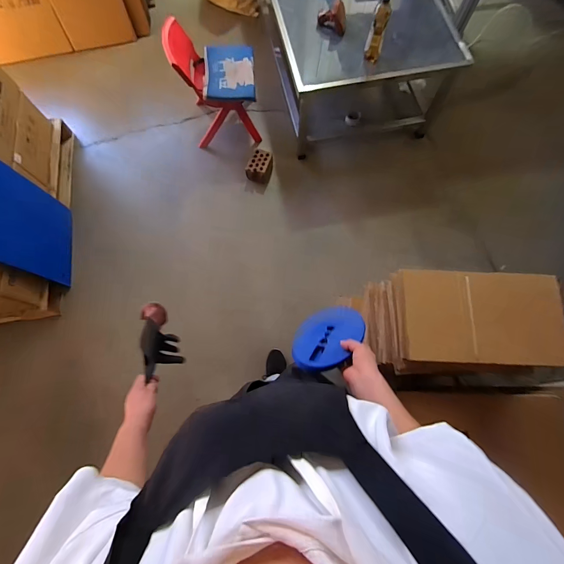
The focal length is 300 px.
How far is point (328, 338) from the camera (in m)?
0.69
